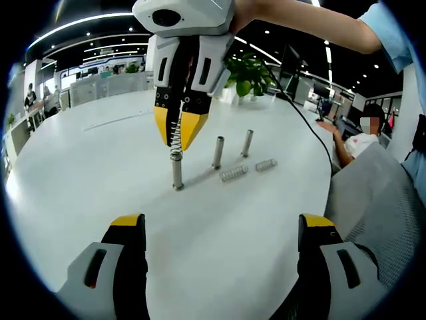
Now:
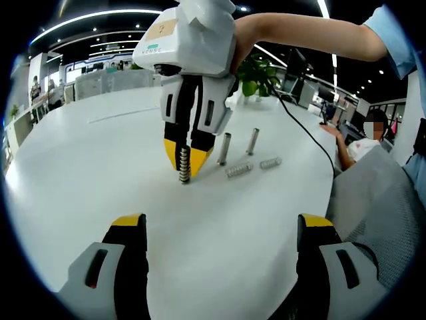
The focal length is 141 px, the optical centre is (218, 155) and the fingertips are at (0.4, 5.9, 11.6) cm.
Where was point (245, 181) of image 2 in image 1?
[241, 184]
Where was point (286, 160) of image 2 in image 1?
[282, 160]
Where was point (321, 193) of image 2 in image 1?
[319, 192]
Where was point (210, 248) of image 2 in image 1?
[207, 252]
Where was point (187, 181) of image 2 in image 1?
[181, 187]
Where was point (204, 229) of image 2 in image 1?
[201, 234]
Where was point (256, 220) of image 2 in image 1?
[253, 224]
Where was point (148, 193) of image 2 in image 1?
[145, 198]
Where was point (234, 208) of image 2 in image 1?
[230, 212]
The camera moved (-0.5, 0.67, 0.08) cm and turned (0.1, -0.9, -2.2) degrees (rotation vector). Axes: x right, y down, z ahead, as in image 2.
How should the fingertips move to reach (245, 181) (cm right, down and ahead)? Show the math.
Match in image 1: (241, 184)
Lens distortion: small
Without the rotation = (241, 184) rotated by (-0.1, 0.9, 2.2) degrees = (242, 185)
Shift in y = 185 − 181 = 4 px, too small to triangulate
Depth by eye ≈ 22.5 cm
Right of the camera = (x − centre x) × depth / focal length = (245 − 218) × 22.5 / 141 = 4.3 cm
Down from the camera = (y − centre y) × depth / focal length = (181 − 155) × 22.5 / 141 = 4.1 cm
Offset = (right, down, depth) − fingertips = (4.3, 4.1, 22.5) − (0.4, 5.9, 11.6) = (3.9, -1.8, 10.9) cm
Between the fingers? no
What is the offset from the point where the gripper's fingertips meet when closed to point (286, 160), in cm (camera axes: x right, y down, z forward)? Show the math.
Match in image 1: (282, 160)
Lens distortion: small
Without the rotation = (282, 160) rotated by (-0.1, 0.9, 2.2) degrees = (284, 163)
Shift in y = 163 − 160 = 3 px, too small to triangulate
Depth by eye ≈ 30.9 cm
Right of the camera ≈ 16.2 cm
Down from the camera ≈ 1.0 cm
Offset = (right, down, depth) − fingertips = (16.2, 1.0, 30.9) − (0.4, 5.9, 11.6) = (15.8, -4.9, 19.3) cm
Between the fingers? no
